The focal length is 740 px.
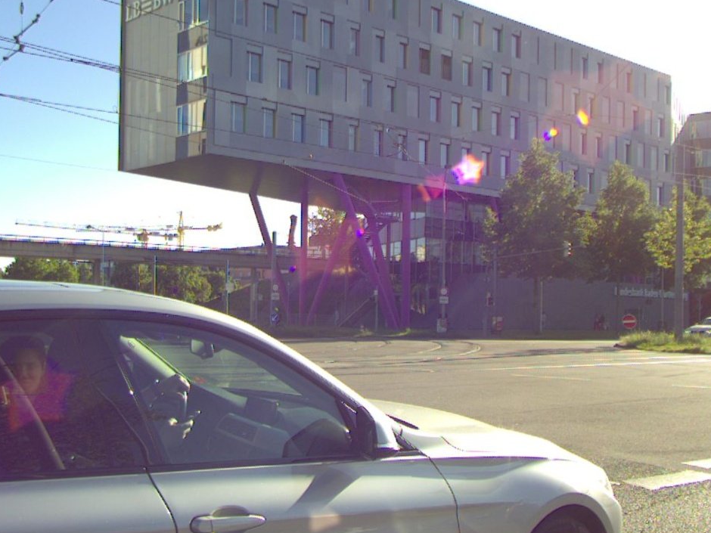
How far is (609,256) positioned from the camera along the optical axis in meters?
63.1

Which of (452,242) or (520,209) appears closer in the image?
(520,209)

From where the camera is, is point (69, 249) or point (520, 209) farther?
point (69, 249)

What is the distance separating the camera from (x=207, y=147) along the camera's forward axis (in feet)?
169

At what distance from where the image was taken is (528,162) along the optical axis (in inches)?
2264

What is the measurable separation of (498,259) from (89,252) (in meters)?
36.2

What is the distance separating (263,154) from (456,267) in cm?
2490

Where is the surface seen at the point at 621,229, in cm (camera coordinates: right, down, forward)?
(2014, -268, 6286)

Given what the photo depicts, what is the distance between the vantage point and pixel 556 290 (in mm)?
78934

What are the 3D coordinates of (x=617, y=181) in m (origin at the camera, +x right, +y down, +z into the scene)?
(20.48, -6.47, 64.96)

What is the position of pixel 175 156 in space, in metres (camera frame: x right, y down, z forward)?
(-13.20, -7.83, 53.56)

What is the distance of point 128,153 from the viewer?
56.5 metres

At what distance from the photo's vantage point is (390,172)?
2501 inches

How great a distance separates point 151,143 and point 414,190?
25471 mm

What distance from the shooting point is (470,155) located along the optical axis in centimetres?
7061

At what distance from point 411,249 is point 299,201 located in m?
12.4

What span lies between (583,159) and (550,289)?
14070 mm

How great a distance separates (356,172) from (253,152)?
34.6ft

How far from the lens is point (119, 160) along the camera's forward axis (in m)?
57.2

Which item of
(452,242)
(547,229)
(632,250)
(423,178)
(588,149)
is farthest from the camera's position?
(588,149)

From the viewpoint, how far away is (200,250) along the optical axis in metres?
75.3

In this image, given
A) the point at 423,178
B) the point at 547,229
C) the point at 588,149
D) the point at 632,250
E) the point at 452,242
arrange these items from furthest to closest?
1. the point at 588,149
2. the point at 452,242
3. the point at 423,178
4. the point at 632,250
5. the point at 547,229

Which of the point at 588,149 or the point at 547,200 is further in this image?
the point at 588,149
